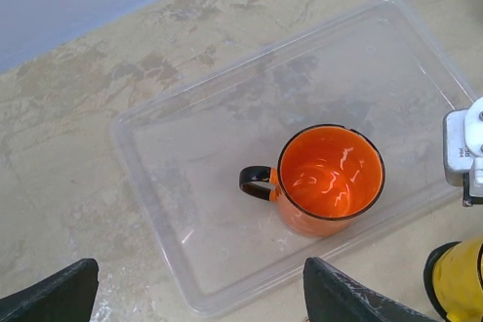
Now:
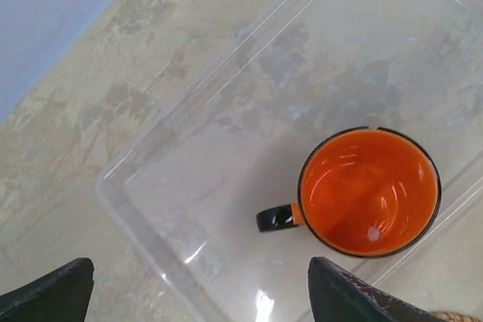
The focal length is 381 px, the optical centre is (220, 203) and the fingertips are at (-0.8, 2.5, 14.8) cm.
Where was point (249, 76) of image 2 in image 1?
[262, 81]
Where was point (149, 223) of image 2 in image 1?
[145, 168]
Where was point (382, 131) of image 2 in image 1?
[354, 132]
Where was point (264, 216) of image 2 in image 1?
[248, 172]
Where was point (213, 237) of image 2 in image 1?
[195, 193]
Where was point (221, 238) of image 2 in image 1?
[201, 196]
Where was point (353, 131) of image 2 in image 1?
[334, 126]
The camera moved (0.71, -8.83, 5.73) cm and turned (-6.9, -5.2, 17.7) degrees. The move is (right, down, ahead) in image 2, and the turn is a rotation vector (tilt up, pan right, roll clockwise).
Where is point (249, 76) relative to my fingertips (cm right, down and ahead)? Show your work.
Match in image 1: (262, 81)
Lens distortion: small
With the camera's turn undone = (262, 81) rotated by (6.9, 5.2, -17.7) degrees = (251, 14)
Disparity in y = 14 - 76 = -62 px
Pixels from centre = 14 - 203 = -189 px
Depth = (focal length × move down - pixels from centre × move ahead) / disparity = (381 × (-8.83) - (-189) × 5.73) / (-62) = (-3364.23 - (-1082.97)) / (-62) = -2281.26 / (-62) = 36.8 cm
Right of the camera = (x - centre x) × depth / focal length = (249 - 220) × 36.8 / 381 = 2.8 cm
Down from the camera = (y - centre y) × depth / focal length = (76 - 203) × 36.8 / 381 = -12.3 cm
Offset = (right, down, depth) - fingertips = (2.8, -12.3, 36.8) - (-0.8, 2.5, 14.8) = (3.6, -14.8, 22.0) cm
Between the fingers? no
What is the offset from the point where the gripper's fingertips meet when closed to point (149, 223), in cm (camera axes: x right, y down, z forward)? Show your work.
Match in image 1: (145, 168)
Lens distortion: small
With the camera's turn undone = (145, 168) rotated by (6.9, 5.2, -17.7) degrees = (165, 142)
Disparity in y = 142 - 223 = -81 px
Pixels from centre = 142 - 203 = -61 px
Depth = (focal length × move down - pixels from centre × move ahead) / disparity = (381 × (-8.83) - (-61) × 5.73) / (-81) = (-3364.23 - (-349.53)) / (-81) = -3014.7 / (-81) = 37.2 cm
Right of the camera = (x - centre x) × depth / focal length = (149 - 220) × 37.2 / 381 = -6.9 cm
Down from the camera = (y - centre y) × depth / focal length = (223 - 203) × 37.2 / 381 = 2.0 cm
Offset = (right, down, depth) - fingertips = (-6.9, 2.0, 37.2) - (-0.8, 2.5, 14.8) = (-6.1, -0.5, 22.4) cm
Between the fingers? no
